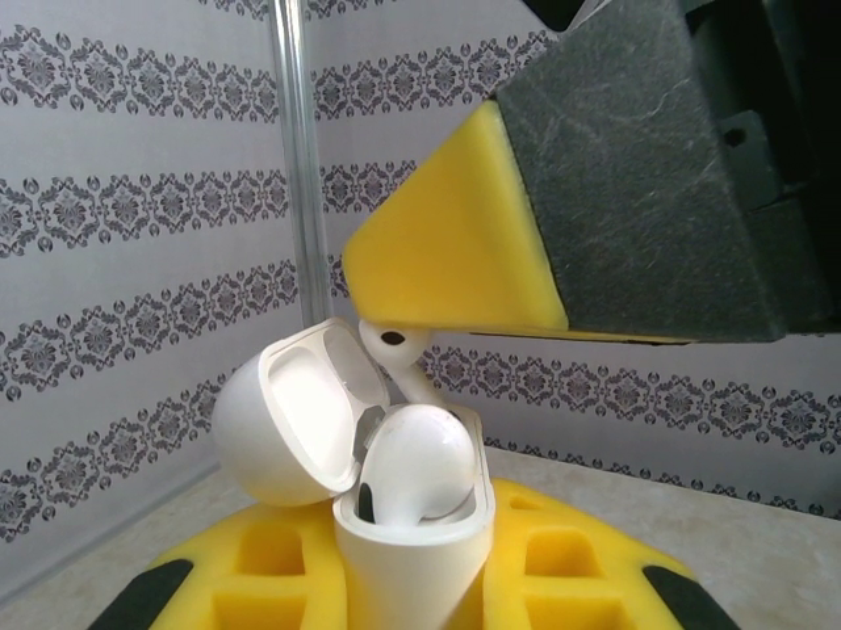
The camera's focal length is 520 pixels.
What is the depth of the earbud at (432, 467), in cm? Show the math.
Actual size ≈ 1.5 cm
Opposite edges: (364, 461), (473, 471)
Size in pixels = √((473 - 364)² + (471 - 461)²) = 109 px
Distance = focal length · actual size / size in pixels = 520 · 1.5 / 109 = 7.2 cm
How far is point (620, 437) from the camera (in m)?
0.67
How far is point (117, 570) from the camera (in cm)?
49.7
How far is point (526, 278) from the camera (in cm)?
7.4
